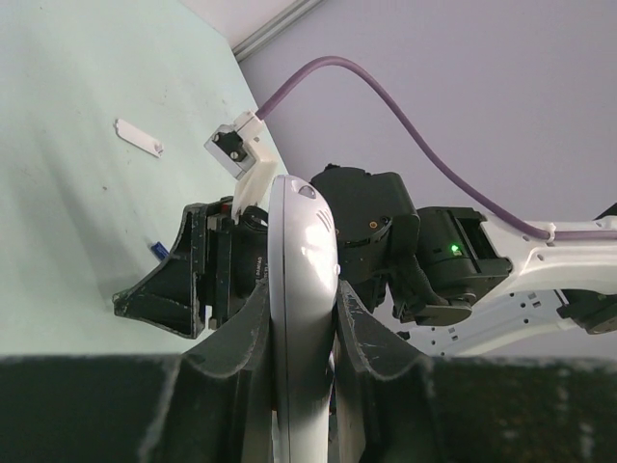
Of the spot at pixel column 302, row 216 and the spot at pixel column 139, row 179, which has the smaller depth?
spot at pixel column 302, row 216
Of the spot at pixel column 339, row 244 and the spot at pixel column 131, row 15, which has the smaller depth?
spot at pixel column 339, row 244
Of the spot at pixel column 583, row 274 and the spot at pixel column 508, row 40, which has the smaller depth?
spot at pixel column 583, row 274
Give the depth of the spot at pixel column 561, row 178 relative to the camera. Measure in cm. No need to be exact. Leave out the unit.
74
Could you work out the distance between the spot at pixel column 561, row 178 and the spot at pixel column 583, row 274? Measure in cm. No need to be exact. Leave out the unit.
52
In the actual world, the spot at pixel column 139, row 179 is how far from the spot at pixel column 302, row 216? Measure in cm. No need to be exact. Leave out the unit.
36
